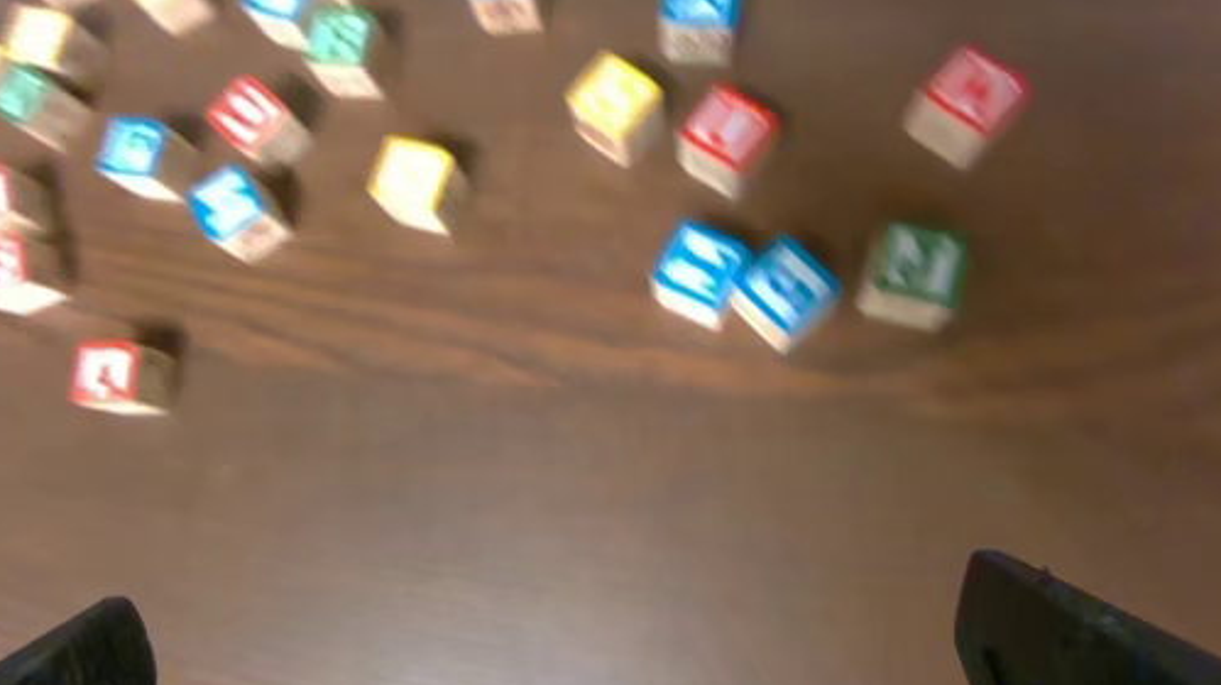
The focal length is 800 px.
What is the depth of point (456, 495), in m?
0.35
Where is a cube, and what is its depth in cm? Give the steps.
Position in the image: (967, 103)
Endpoints: (930, 83), (1001, 131)
Size in the image = √((1001 - 930)² + (131 - 83)²) = 86 px
Physical size ≈ 3.4 cm
Depth = focal length · physical size / size in the image = 800 · 3.4 / 86 = 31.6 cm
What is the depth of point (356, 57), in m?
0.38
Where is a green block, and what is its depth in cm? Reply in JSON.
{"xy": [918, 258], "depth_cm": 30.9}
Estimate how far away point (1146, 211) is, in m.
0.32
